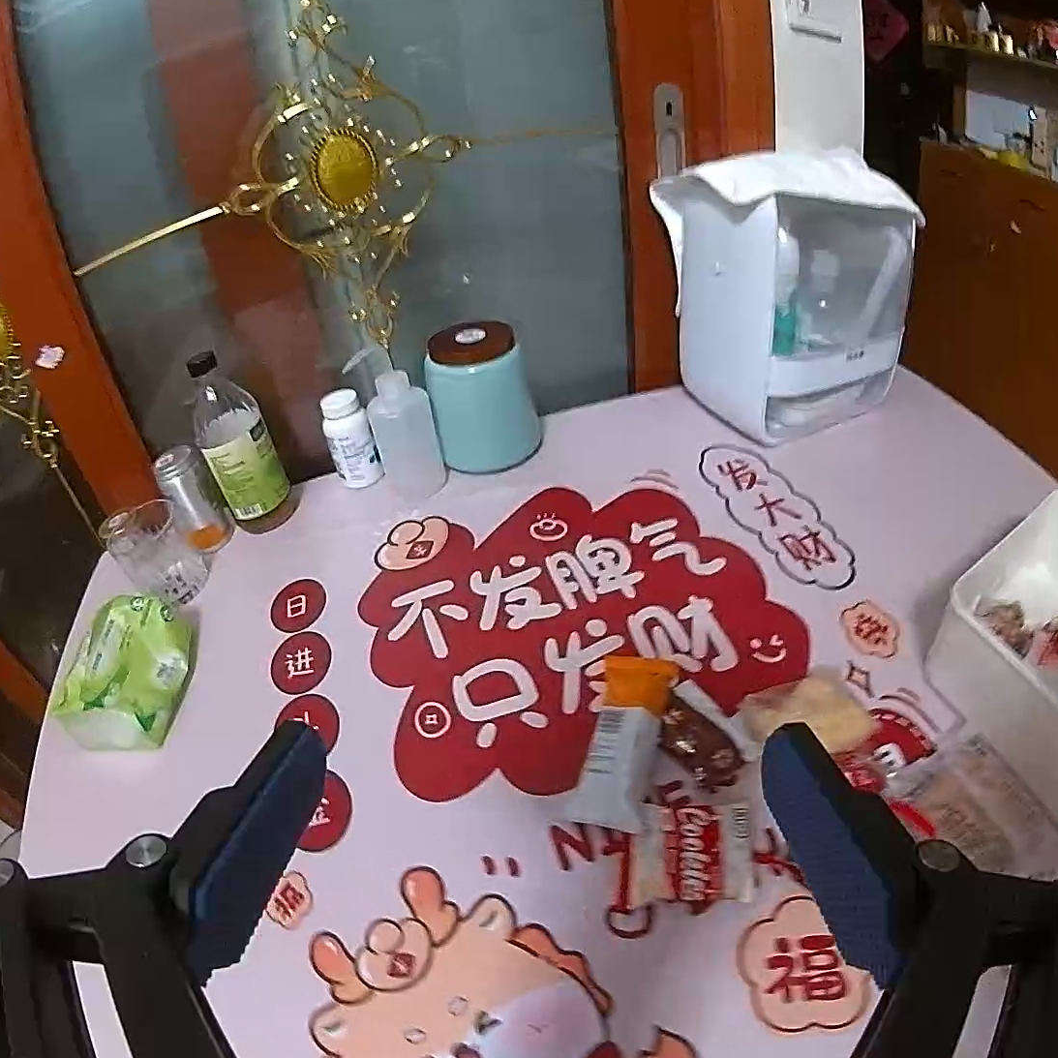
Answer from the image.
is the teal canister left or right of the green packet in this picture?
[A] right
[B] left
[A] right
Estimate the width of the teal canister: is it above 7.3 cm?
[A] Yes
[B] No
[A] Yes
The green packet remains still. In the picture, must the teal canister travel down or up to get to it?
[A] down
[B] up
[A] down
